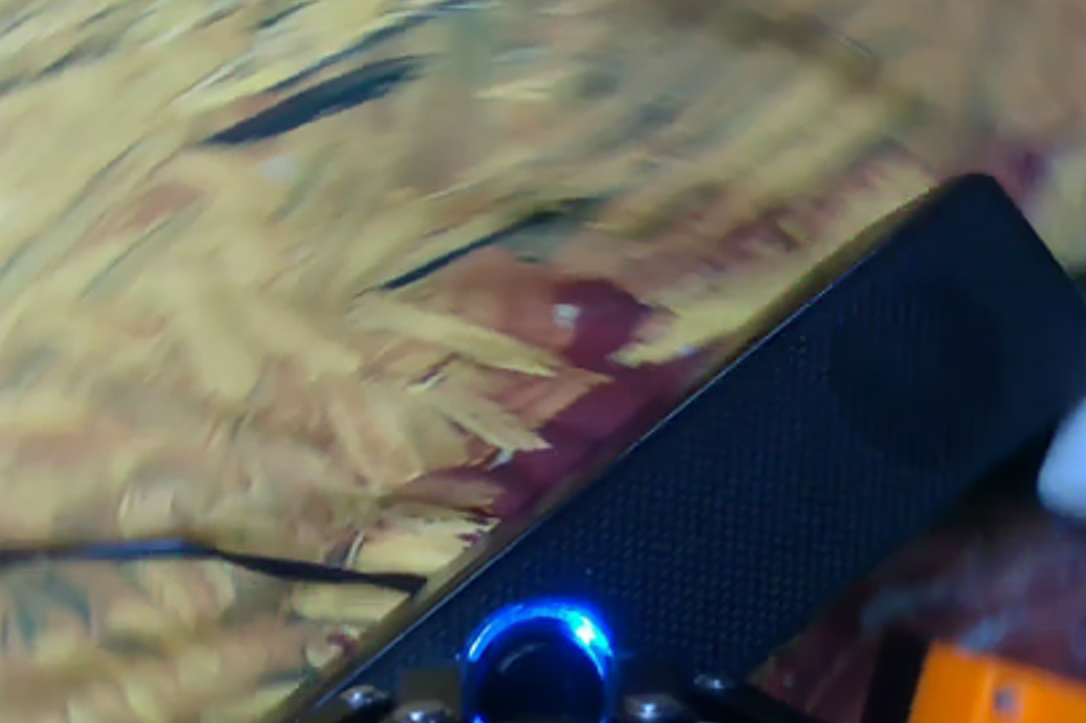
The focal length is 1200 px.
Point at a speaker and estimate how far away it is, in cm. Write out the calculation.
Location: (924, 358)
Edge pixels: (635, 443), (790, 636)
Apparent size = √((790 − 635)² + (636 − 443)²) = 248 px
Real size ≈ 5.7 cm
Distance from the camera = focal length × real size / apparent size = 1200 × 5.7 / 248 = 27.6 cm
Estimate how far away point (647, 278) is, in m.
0.333
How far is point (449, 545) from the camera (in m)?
0.320
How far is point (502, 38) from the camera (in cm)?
33.4
